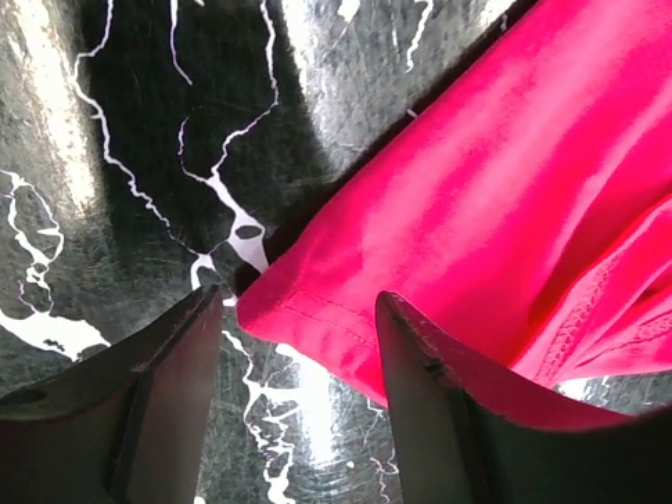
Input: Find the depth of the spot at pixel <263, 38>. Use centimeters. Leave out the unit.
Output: 12.7
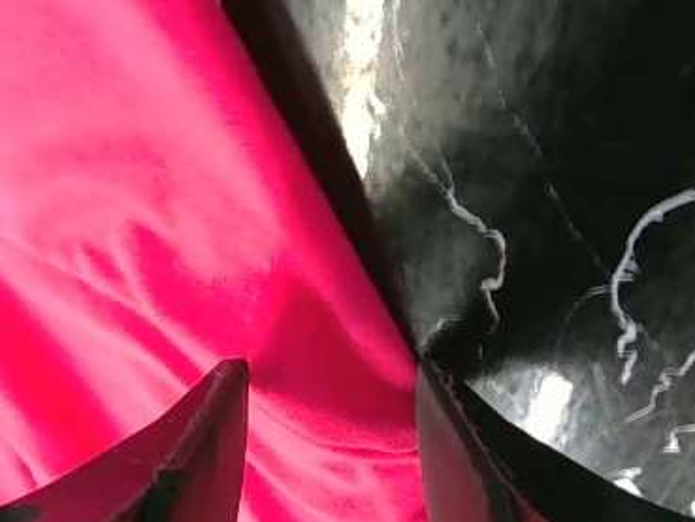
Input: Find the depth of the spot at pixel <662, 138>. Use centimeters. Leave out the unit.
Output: 10.4
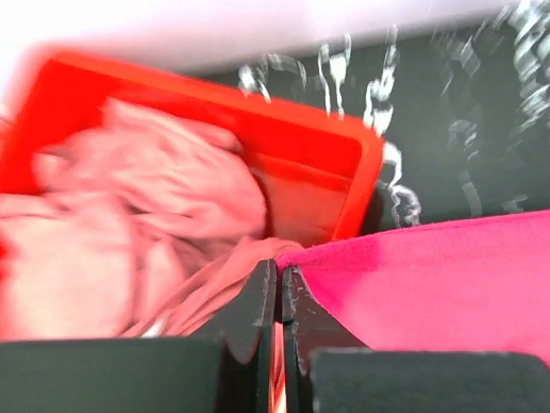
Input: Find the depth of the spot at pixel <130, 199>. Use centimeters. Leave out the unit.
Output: 34.2
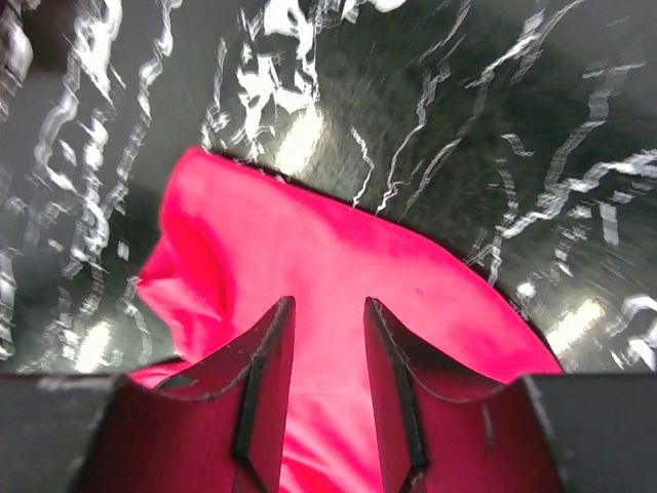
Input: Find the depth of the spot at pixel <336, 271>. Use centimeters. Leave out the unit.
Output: 21.7
